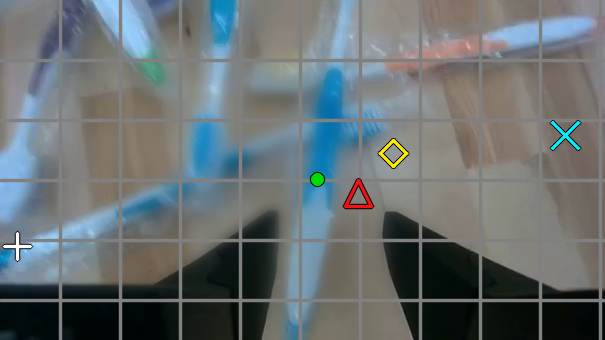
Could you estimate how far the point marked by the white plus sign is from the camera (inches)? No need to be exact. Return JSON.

{"answer_in": 5}

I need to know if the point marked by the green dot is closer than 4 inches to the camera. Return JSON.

{"answer": false}

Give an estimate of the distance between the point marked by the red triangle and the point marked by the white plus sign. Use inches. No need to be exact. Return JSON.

{"answer_in": 6}

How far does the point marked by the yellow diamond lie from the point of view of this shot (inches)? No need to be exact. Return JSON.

{"answer_in": 6}

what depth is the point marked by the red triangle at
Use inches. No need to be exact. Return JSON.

{"answer_in": 6}

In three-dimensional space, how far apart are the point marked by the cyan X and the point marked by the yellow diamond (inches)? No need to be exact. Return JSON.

{"answer_in": 4}

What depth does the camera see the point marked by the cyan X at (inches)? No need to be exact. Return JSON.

{"answer_in": 6}

